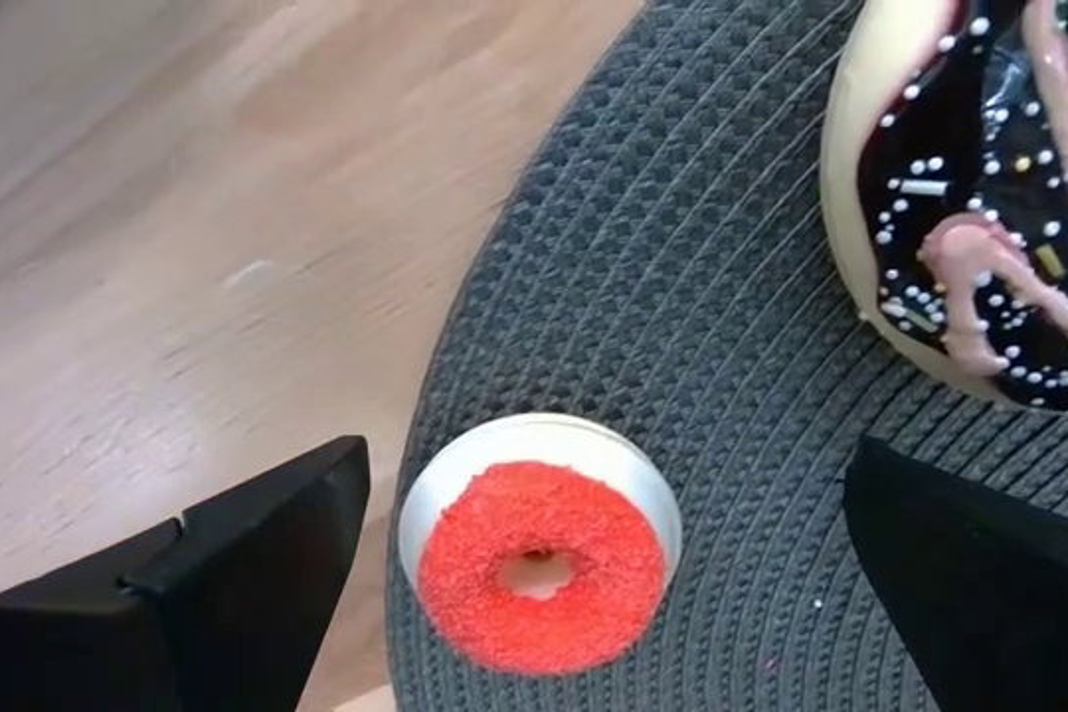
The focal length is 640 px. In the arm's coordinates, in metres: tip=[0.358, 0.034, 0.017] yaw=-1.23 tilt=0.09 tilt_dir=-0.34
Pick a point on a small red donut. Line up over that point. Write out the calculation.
Small red donut: pixel (542, 570)
Spot straight below the gripper: (615, 473)
Gap right in the image: about -0.012 m
Gap up in the image: about -0.014 m
Image right, in the arm's axes = (cos(yaw), sin(yaw)) = (cos(-1.23), sin(-1.23)) = (0.334, -0.942)
Image up, in the arm's axes = (-sin(yaw), cos(yaw)) = (0.942, 0.334)
Move = gap right * image right + gap up * image up = -0.012 * (0.334, -0.942) + (-0.014) * (0.942, 0.334) = (-0.017, 0.007) m
Goal = tip + move = (0.358, 0.034) + (-0.017, 0.007) = (0.341, 0.041) m
Distance to move = sqrt((-0.017)^2 + 0.007^2) = 0.018 m
Already lined up (within 0.02 m)? 0.018 < 0.02, so yes
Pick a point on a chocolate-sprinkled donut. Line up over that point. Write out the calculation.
Chocolate-sprinkled donut: pixel (1007, 218)
Spot straight below the gripper: (615, 473)
Gap right in the image: about 0.045 m
Gap up in the image: about 0.043 m
Image right, in the arm's axes = (cos(yaw), sin(yaw)) = (cos(-1.23), sin(-1.23)) = (0.334, -0.942)
Image up, in the arm's axes = (-sin(yaw), cos(yaw)) = (0.942, 0.334)
Move = gap right * image right + gap up * image up = 0.045 * (0.334, -0.942) + 0.043 * (0.942, 0.334) = (0.056, -0.028) m
Goal = tip + move = (0.358, 0.034) + (0.056, -0.028) = (0.414, 0.006) m
Distance to move = sqrt(0.056^2 + (-0.028)^2) = 0.063 m
Already lined up (within 0.02 m)? 0.063 >= 0.02, so no
